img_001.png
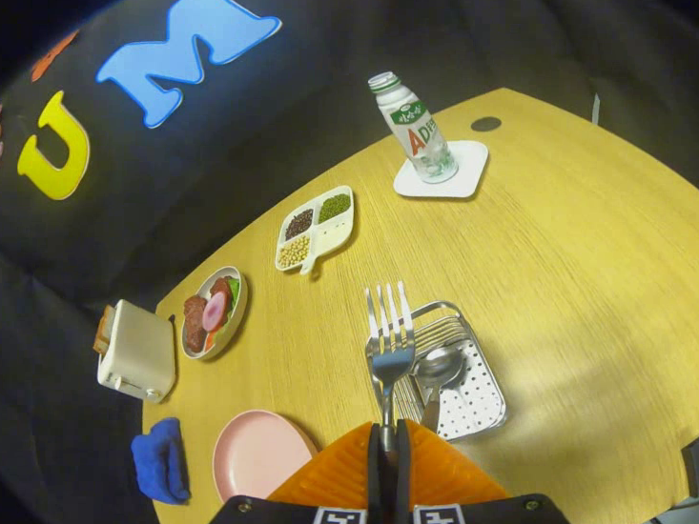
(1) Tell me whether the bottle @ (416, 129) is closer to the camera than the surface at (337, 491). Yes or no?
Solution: no
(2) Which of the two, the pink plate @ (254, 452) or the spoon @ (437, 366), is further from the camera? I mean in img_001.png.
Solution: the pink plate
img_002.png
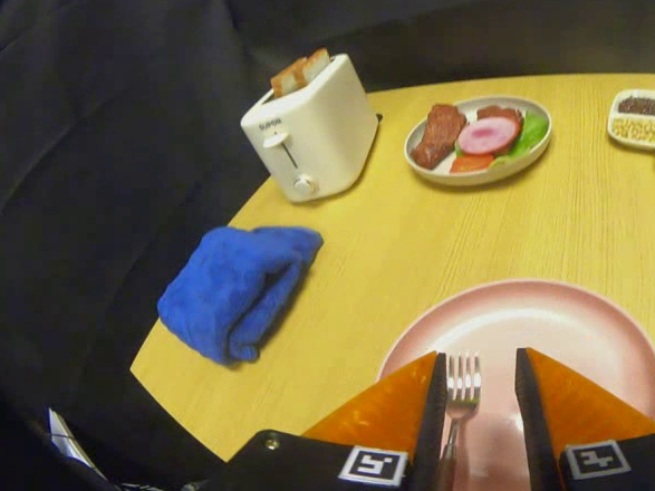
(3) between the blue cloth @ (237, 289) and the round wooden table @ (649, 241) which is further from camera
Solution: the blue cloth
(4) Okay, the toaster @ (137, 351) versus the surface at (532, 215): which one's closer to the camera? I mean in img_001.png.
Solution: the surface at (532, 215)
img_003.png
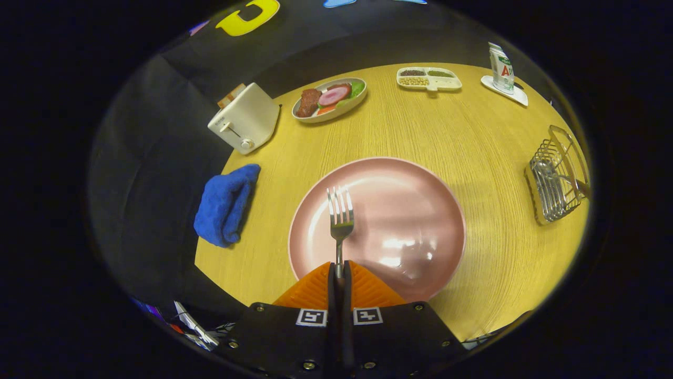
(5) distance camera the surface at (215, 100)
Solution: around 58.4 cm
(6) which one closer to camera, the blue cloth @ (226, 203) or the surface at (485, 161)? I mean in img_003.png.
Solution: the surface at (485, 161)
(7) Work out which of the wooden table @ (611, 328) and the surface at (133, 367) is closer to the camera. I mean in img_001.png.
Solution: the wooden table @ (611, 328)
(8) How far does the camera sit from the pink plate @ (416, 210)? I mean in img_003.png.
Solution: around 17.5 cm
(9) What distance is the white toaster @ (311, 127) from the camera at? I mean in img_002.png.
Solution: around 42.3 cm
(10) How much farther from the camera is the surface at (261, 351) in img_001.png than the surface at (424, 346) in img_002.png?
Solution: 17.0 cm
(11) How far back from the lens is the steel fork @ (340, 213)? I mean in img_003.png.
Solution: around 17.7 cm
